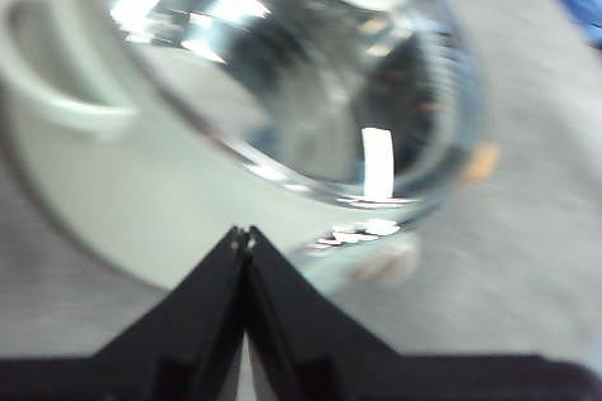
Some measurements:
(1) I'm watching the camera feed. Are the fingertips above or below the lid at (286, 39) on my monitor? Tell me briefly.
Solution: The fingertips appear below the lid at (286, 39) in the frame.
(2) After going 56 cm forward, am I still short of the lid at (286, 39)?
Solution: No
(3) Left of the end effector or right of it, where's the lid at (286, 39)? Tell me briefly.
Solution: Hmm, right.
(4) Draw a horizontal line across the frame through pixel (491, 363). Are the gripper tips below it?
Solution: No.
